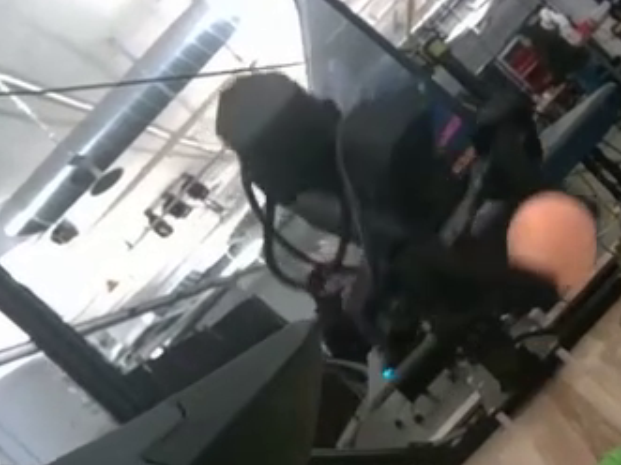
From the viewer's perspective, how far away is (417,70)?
1.046m

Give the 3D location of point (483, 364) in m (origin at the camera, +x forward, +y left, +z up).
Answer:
(0.747, -0.219, -0.168)

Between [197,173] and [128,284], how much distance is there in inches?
38.45

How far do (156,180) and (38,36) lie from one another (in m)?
1.474

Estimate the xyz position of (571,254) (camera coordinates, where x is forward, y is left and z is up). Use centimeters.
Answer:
(29.8, -13.4, -1.1)

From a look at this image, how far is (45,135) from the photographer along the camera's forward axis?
163.07 inches

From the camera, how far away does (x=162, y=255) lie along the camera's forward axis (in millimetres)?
4856

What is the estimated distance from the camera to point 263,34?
4.270m

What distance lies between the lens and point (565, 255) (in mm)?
298

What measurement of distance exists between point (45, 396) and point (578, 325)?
12.879 ft

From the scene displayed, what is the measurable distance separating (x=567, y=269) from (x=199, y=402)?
0.266 metres

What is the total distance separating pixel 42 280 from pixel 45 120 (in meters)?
1.010

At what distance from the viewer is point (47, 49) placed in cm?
369.3

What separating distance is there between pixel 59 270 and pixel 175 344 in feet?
3.626

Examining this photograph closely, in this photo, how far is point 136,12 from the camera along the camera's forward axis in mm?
3930

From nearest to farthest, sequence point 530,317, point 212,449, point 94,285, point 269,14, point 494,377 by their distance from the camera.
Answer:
point 212,449 < point 494,377 < point 530,317 < point 269,14 < point 94,285

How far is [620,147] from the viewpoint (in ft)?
15.552

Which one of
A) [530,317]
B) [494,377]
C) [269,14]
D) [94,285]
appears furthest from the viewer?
[94,285]

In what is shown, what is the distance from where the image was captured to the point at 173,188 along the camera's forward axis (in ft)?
16.081

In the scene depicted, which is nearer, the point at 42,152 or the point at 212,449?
the point at 212,449

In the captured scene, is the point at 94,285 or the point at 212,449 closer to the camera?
the point at 212,449

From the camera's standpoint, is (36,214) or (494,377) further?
(36,214)

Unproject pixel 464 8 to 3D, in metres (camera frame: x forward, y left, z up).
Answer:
(4.900, -1.271, 1.858)
